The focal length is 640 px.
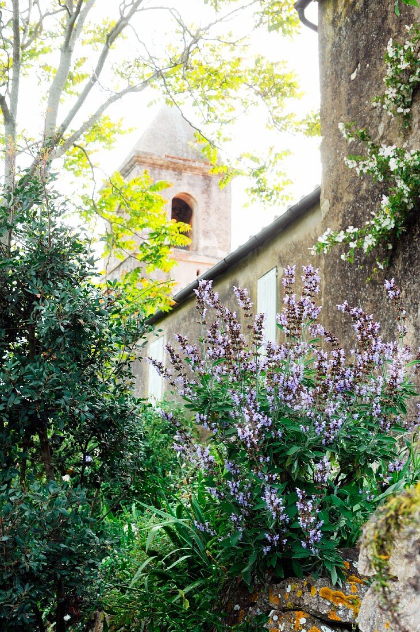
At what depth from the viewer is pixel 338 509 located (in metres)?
3.07

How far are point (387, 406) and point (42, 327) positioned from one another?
182 cm

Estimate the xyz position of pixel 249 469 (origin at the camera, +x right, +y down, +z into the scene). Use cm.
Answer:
(20, 77, 321)

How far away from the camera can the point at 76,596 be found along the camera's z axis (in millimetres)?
3350

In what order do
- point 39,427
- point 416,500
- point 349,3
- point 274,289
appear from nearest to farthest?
1. point 416,500
2. point 39,427
3. point 349,3
4. point 274,289

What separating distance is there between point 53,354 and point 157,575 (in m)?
1.49

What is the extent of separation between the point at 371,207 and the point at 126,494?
3.29 meters

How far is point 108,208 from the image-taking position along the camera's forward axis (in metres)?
10.2

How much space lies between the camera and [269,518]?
2943 mm

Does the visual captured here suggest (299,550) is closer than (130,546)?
Yes

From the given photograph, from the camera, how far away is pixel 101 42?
33.8ft

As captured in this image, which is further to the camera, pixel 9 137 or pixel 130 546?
pixel 130 546

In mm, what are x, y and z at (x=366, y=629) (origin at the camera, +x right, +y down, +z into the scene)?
(525, 1050, 2125)

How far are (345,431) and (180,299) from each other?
10518 millimetres

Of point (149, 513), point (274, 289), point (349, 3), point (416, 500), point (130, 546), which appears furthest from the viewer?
point (274, 289)

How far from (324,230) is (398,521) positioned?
204 inches

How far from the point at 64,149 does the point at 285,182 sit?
3318 mm

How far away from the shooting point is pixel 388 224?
5.00 metres

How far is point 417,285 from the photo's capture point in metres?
4.85

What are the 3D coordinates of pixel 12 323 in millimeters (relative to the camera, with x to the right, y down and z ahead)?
(-1127, 41, 3633)

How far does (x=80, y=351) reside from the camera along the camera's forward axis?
11.4 feet

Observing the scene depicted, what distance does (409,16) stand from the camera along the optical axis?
17.4 ft
